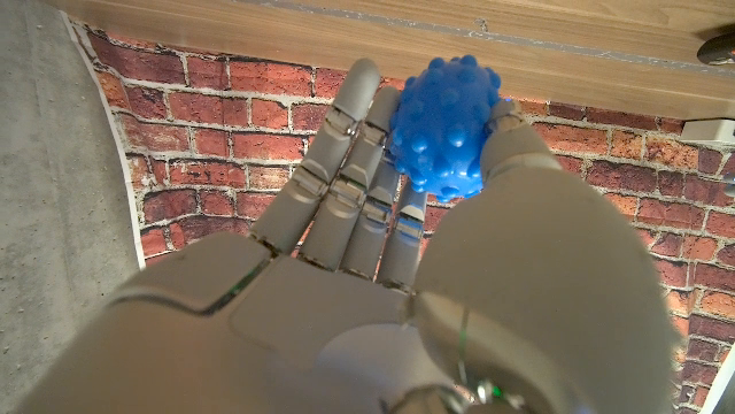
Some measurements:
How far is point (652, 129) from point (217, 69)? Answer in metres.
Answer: 1.011 m
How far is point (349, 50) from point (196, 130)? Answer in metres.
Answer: 0.404 m
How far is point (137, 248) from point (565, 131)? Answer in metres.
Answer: 0.944 m
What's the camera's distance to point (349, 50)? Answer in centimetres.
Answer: 42.8 cm
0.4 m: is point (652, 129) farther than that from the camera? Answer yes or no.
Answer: yes
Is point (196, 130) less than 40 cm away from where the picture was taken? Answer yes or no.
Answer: no
